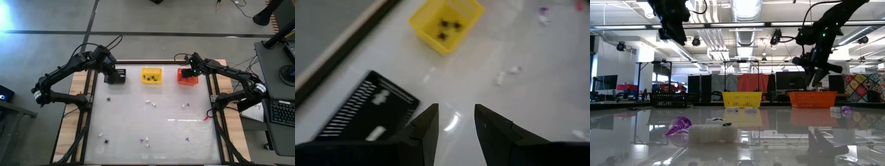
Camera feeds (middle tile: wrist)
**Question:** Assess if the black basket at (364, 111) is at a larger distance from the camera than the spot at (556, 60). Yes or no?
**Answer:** No.

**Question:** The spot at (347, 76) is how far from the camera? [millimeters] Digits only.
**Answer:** 311

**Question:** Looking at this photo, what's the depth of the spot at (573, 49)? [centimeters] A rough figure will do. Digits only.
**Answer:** 45

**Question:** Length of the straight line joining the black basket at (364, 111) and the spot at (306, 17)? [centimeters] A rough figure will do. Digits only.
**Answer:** 127

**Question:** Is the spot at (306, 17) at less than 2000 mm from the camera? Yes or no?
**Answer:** Yes.

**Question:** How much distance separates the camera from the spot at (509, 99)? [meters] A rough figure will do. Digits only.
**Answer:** 0.37

